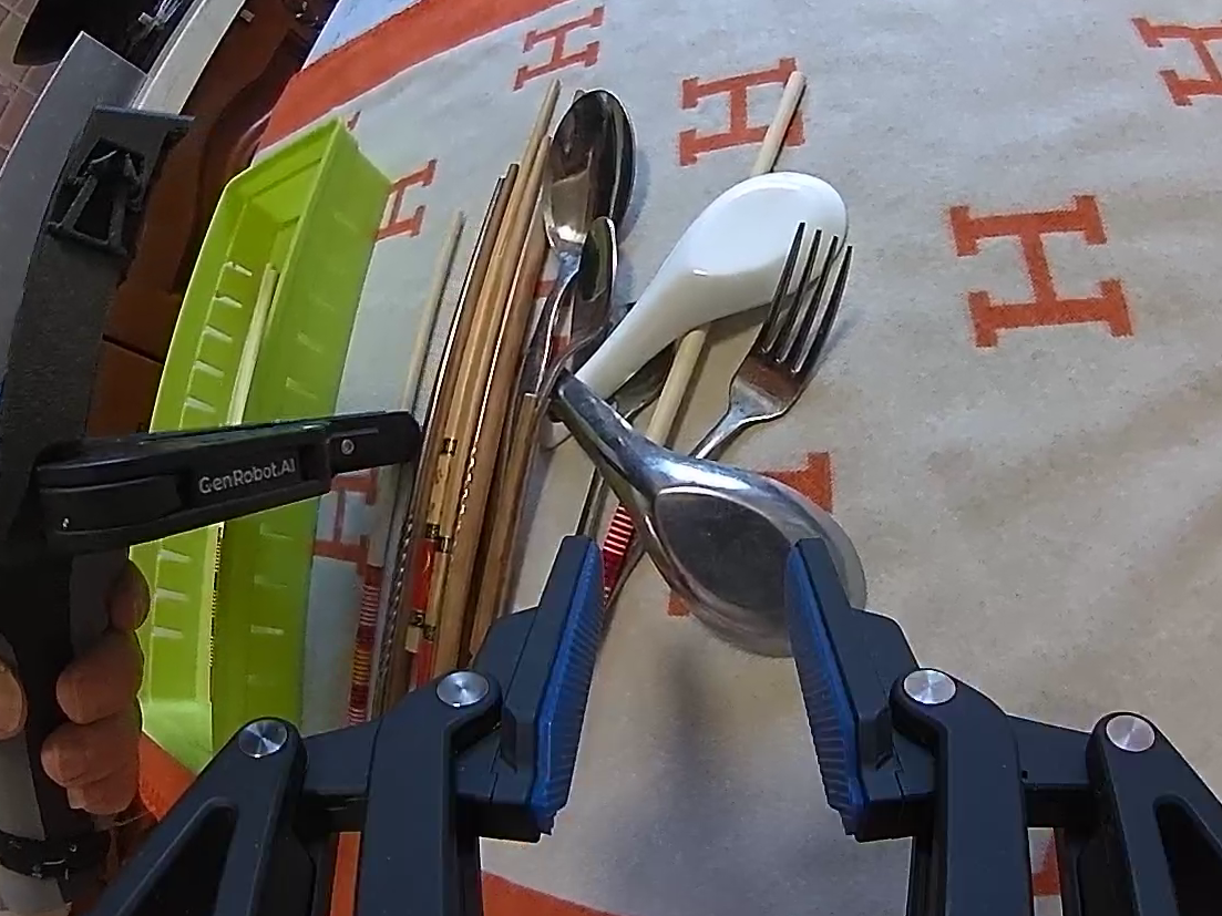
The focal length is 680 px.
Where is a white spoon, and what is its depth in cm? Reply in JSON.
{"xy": [726, 267], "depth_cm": 18.9}
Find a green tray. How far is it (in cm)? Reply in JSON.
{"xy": [233, 592], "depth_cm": 20.8}
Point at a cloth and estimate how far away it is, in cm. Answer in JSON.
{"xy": [1174, 411], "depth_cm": 14.3}
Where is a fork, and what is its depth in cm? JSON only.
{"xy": [774, 371], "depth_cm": 19.1}
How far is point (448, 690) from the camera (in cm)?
7.7
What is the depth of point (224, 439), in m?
0.135
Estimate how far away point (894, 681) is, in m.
0.081
